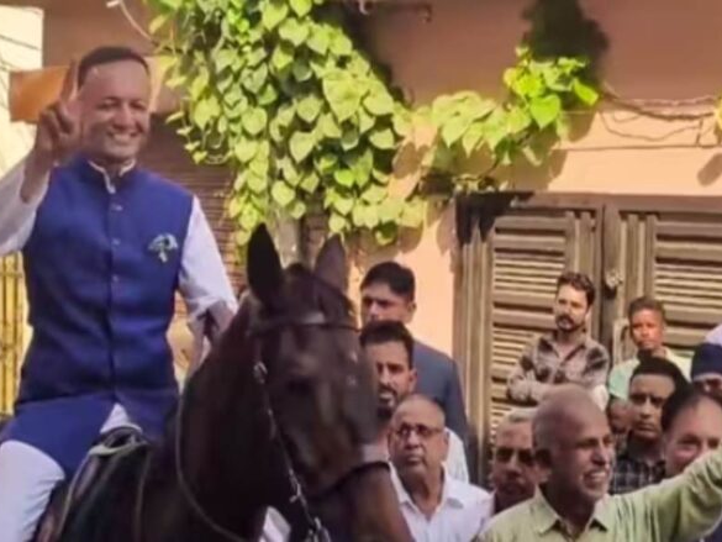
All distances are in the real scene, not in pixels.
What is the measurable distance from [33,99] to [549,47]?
177 inches

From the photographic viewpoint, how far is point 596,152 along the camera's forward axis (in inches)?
446

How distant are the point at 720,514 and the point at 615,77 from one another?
593cm

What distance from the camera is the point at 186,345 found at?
8.71m

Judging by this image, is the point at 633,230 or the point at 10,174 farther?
the point at 633,230

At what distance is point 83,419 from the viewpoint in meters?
5.80

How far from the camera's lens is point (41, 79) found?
14.3 m

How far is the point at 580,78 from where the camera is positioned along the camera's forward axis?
443 inches

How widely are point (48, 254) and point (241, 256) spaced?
7189 millimetres

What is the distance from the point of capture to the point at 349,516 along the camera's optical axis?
15.4ft

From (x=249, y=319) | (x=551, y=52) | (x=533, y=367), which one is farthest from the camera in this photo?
(x=551, y=52)

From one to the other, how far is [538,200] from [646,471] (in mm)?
4178

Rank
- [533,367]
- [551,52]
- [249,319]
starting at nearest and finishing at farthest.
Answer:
1. [249,319]
2. [533,367]
3. [551,52]

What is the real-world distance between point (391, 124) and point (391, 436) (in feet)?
18.1

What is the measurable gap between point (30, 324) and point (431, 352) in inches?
110

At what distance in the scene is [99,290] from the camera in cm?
575

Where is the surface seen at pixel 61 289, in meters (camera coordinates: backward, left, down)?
(-5.77, 0.83, 0.05)

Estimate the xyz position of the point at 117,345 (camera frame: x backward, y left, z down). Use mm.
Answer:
(-5816, 674, 205)

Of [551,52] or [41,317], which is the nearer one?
[41,317]

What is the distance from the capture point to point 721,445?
5.56 m

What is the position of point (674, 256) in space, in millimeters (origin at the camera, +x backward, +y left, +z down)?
(-10910, -1622, -77)

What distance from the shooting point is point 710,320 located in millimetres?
10671

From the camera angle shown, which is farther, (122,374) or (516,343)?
(516,343)
